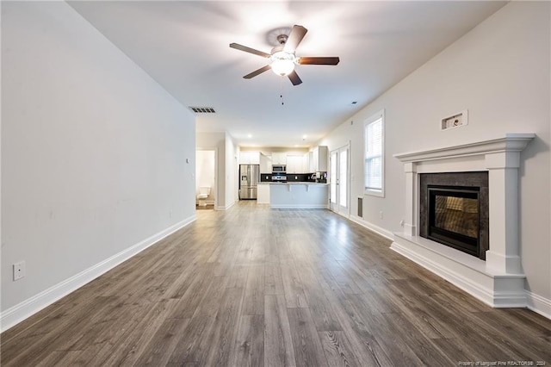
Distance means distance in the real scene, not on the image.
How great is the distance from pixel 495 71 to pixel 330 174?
6.03m

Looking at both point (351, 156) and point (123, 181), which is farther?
point (351, 156)

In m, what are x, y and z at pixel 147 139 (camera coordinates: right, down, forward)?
(-1.99, -0.69, 3.56)

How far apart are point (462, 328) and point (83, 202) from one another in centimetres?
344

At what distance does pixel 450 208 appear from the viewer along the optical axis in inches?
111

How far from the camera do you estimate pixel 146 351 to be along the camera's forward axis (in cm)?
139

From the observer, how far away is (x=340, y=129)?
688cm

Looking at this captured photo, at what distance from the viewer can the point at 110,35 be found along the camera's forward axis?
2.57 metres

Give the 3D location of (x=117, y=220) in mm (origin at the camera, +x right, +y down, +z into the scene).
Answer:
(-1967, 456, 2850)

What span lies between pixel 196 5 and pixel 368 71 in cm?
249

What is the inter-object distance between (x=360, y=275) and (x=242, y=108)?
4132 mm

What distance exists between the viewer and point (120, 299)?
2.01 m

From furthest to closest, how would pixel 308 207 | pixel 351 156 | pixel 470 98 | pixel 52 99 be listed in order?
pixel 308 207
pixel 351 156
pixel 470 98
pixel 52 99

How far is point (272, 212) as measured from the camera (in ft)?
24.2

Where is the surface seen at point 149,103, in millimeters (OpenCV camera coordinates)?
(-1992, -1258, 3613)

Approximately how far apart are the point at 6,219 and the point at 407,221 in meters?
4.29

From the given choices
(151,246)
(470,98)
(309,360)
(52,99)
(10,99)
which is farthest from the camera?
(151,246)

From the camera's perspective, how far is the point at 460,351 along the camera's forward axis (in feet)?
4.59

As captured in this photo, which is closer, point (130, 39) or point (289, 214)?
point (130, 39)

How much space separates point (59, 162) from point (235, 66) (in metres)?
2.33

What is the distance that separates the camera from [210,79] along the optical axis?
145 inches

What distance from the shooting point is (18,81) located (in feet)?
5.58

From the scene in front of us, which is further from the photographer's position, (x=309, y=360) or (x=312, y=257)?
(x=312, y=257)
